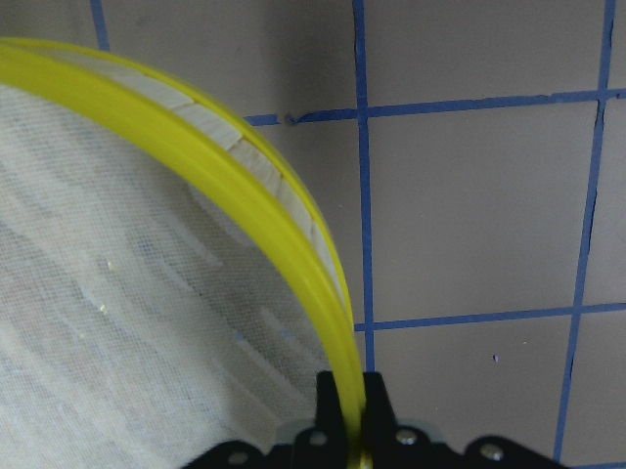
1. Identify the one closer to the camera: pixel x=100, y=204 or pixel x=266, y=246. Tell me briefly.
For pixel x=100, y=204 versus pixel x=266, y=246, closer to the camera is pixel x=266, y=246.
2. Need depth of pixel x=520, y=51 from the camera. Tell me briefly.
Pixel x=520, y=51 is at a depth of 42.9 cm.
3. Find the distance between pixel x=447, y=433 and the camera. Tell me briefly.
Pixel x=447, y=433 lies at roughly 56.9 cm from the camera.
